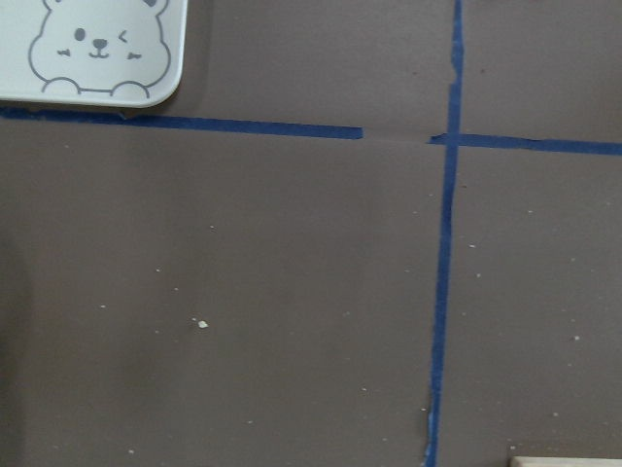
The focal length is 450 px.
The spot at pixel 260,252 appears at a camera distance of 14.2 inches.
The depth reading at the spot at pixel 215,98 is 14.4 inches.
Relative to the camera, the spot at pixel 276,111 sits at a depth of 14.4 inches.
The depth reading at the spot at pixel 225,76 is 14.4 inches.
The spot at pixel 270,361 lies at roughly 14.0 inches from the camera.
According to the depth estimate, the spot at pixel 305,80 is 14.4 inches from the camera.
